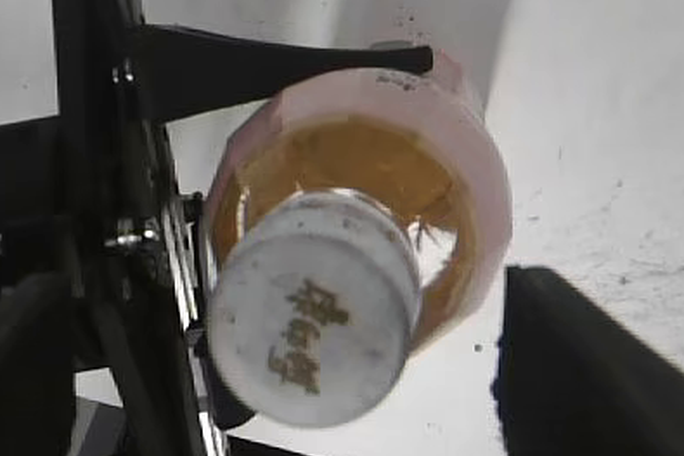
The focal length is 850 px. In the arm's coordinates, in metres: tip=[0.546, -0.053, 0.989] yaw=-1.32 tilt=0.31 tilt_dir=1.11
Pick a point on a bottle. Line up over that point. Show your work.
Bottle: at (359, 203)
Spot straight below the gripper: (289, 333)
Error right in the image ≈ 0.008 m
Error up in the image ≈ 0.015 m
Image right, in the arm's axes = (cos(yaw), sin(yaw)) = (cos(-1.32), sin(-1.32)) = (0.248, -0.969)
Image up, in the arm's axes = (-sin(yaw), cos(yaw)) = (0.969, 0.248)
Move = error right · image right + error up · image up = 0.008 · (0.248, -0.969) + 0.015 · (0.969, 0.248) = (0.017, -0.004) m
New position = tip + move = (0.546, -0.053) + (0.017, -0.004) = (0.563, -0.057) m
Distance to move = √(0.017² + (-0.004)²) = 0.017 m
Lined up before moving (within 0.02 m)? 0.017 < 0.02, so yes
